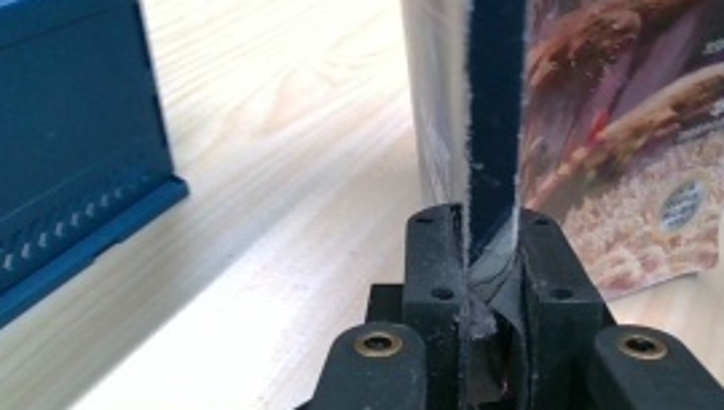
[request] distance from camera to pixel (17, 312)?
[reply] Its depth is about 20.9 cm.
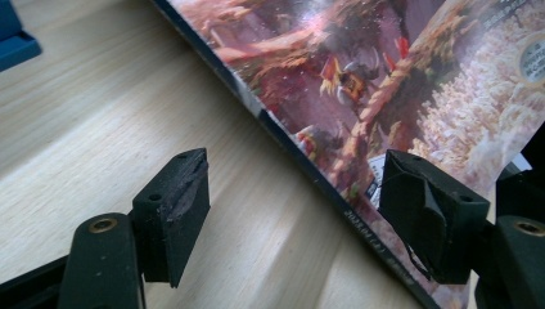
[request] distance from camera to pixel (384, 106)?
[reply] Its depth is about 13.9 cm.
